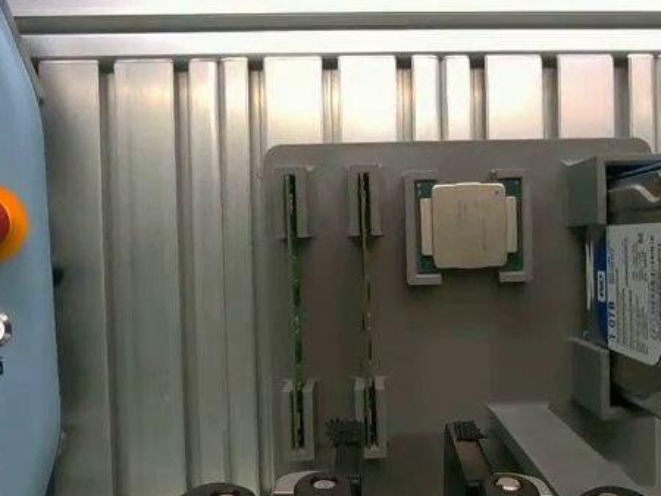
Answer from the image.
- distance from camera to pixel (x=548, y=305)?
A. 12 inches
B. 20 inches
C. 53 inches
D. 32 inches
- A
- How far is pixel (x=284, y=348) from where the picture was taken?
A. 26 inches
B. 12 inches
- B
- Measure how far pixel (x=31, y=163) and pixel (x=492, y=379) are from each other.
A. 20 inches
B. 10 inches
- B
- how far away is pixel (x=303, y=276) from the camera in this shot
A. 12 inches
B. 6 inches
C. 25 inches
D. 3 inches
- A
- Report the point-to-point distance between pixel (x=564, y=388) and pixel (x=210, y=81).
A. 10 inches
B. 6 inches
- A
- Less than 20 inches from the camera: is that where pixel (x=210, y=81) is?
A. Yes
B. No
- A
